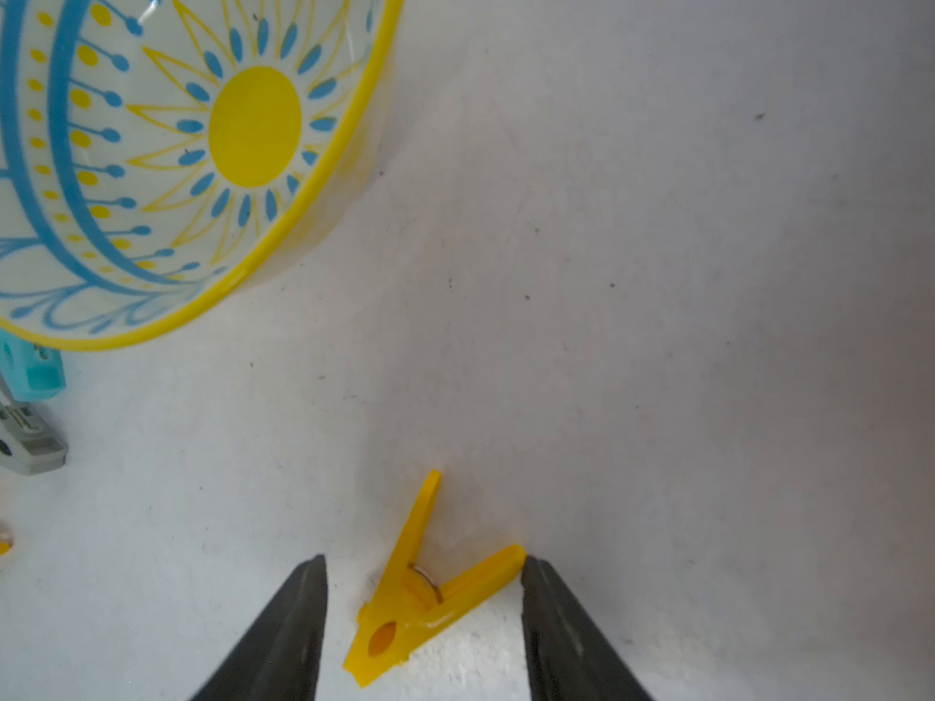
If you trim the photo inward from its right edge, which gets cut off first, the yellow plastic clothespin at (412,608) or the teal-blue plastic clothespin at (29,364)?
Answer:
the yellow plastic clothespin
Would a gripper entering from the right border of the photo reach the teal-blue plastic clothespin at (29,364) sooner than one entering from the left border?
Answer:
no
